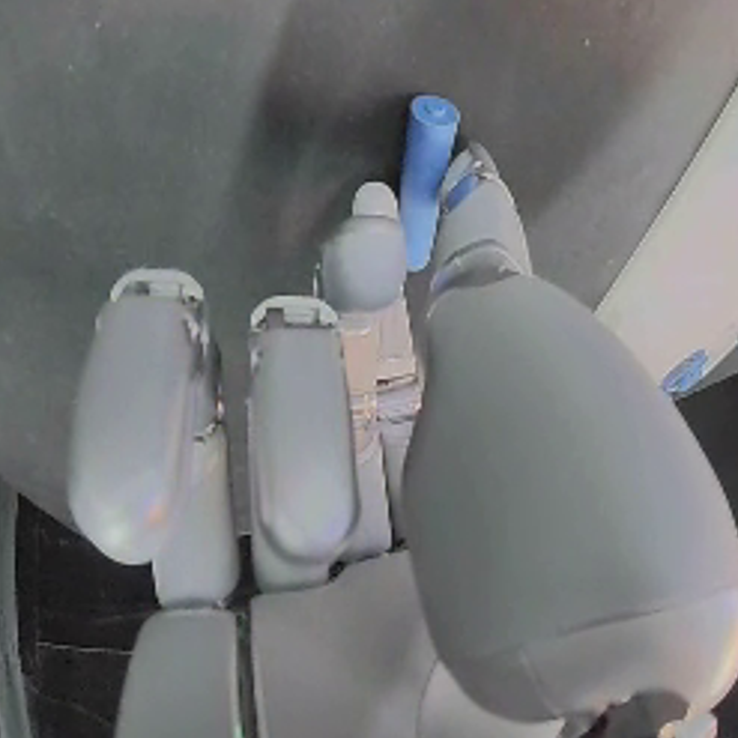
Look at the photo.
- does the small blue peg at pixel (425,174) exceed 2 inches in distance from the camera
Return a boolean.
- True
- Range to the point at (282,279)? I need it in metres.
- 0.153 metres
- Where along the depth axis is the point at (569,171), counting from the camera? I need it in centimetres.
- 13.6 centimetres
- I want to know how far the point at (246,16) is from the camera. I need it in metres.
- 0.084 metres
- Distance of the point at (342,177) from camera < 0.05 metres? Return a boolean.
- False
